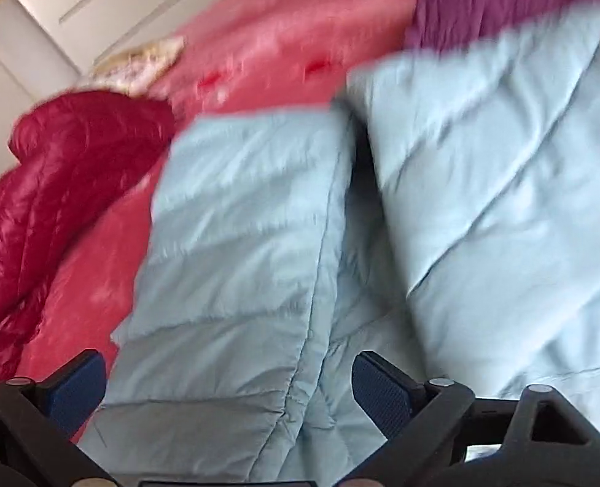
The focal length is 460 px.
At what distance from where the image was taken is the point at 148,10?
219.0cm

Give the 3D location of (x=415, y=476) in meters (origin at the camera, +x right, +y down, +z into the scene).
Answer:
(0.019, 0.036, 0.063)

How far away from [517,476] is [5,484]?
0.248 ft

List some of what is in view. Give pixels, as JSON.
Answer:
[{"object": "pale blue puffer jacket", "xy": [533, 202]}, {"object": "red jacket", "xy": [29, 239]}]

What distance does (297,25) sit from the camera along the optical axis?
2.642 feet

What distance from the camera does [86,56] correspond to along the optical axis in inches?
83.47

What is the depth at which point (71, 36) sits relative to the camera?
2031 mm

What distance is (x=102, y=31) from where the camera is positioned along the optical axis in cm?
210.9

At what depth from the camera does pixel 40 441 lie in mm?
62

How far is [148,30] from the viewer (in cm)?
224.0

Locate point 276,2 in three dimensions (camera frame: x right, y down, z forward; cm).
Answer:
(-4.4, -60.2, 101.6)

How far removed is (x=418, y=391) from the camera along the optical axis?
0.097 meters
